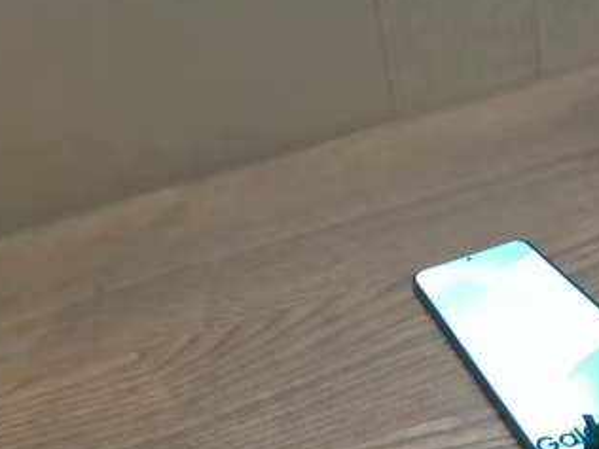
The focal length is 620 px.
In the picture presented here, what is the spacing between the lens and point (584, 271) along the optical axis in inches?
14.55

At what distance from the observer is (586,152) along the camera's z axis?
48.4 centimetres

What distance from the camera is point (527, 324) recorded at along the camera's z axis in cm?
33.4

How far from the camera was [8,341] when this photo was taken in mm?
442

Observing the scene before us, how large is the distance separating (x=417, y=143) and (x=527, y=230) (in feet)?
0.58

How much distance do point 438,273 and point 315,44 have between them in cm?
29.0

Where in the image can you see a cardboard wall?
[114, 50]

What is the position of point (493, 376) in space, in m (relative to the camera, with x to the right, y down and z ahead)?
(0.095, 0.075, 0.310)

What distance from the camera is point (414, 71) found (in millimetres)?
610

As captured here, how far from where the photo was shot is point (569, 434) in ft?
0.89

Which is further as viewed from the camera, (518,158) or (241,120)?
(241,120)

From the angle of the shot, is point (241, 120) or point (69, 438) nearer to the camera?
point (69, 438)

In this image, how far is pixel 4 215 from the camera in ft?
2.08

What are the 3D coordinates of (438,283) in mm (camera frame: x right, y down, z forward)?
(83, 36, 379)

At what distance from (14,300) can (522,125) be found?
455mm

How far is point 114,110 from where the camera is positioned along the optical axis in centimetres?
59.3

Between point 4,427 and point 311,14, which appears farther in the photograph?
point 311,14

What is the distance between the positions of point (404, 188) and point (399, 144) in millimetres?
84
